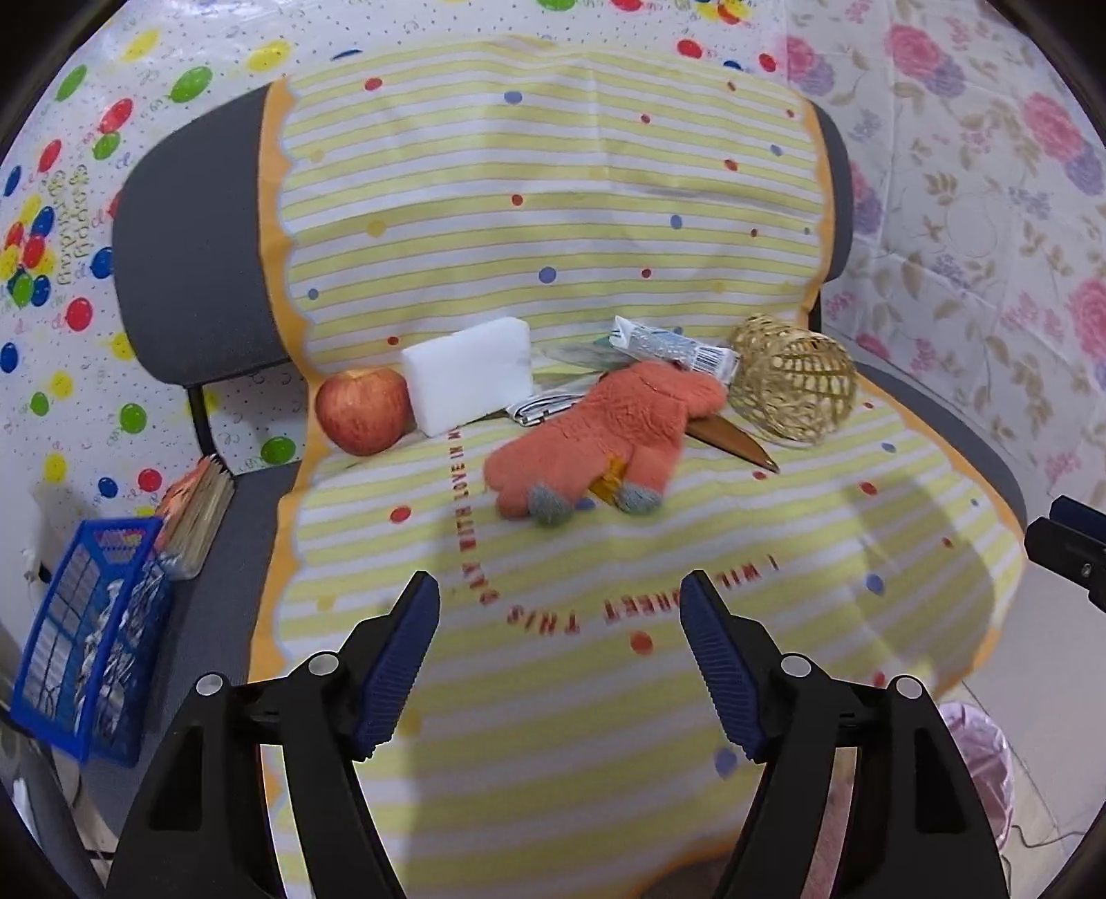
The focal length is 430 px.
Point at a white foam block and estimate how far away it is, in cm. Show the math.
Location: (462, 375)
Edges: (459, 331), (485, 415)
Size in the image = sqrt((485 - 459)^2 + (415 - 331)^2) = 88 px
Real size: about 7.0 cm
Depth = focal length * real size / size in the image = 430 * 7.0 / 88 = 34.2 cm
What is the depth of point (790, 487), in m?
0.260
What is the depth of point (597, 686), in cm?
16.4
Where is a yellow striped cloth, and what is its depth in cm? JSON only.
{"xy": [558, 756], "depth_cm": 14.4}
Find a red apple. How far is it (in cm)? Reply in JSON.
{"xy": [363, 410], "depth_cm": 29.3}
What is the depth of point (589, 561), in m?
0.214
